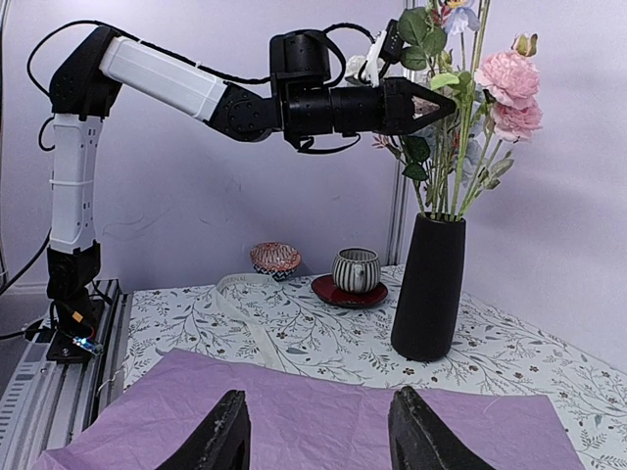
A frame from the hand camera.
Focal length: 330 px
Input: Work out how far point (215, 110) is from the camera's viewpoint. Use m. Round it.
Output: about 0.35 m
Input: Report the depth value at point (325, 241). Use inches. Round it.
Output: about 34 in
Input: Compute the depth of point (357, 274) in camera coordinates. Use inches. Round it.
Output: about 24 in
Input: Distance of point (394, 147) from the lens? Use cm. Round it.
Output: about 46 cm
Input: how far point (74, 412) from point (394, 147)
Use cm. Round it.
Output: about 55 cm
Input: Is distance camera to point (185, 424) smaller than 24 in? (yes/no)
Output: yes
